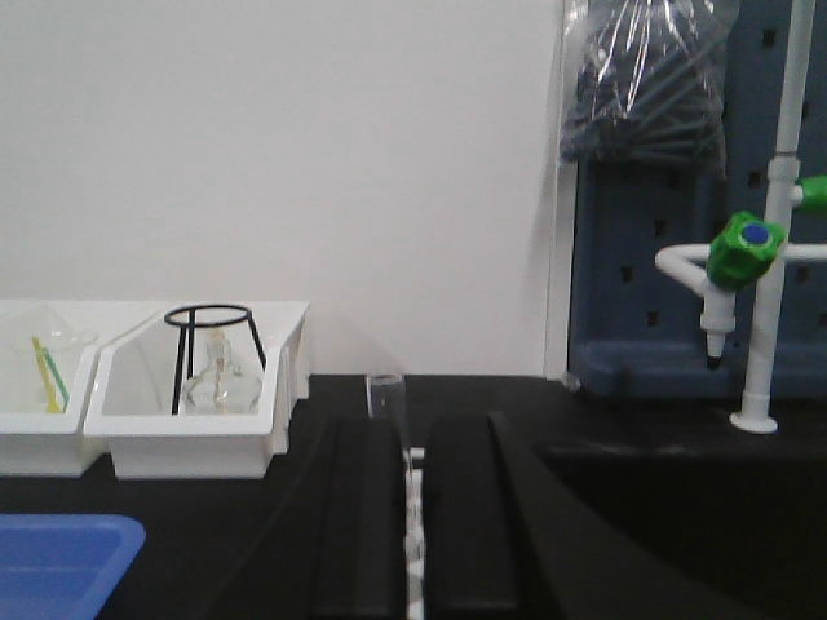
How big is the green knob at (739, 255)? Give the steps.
Physical size ≈ 5.6 cm
Edges: (720, 287), (762, 221)
Size in the image = √((762 - 720)² + (287 - 221)²) = 78 px
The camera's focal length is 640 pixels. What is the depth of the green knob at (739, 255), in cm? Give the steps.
Depth = focal length × physical size / size in the image = 640 × 5.6 / 78 = 45.9 cm
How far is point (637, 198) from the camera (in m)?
0.75
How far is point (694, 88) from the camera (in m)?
0.67
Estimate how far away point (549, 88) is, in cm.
75.4
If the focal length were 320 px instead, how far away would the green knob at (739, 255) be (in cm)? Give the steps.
Depth = focal length × physical size / size in the image = 320 × 5.6 / 78 = 23.0 cm
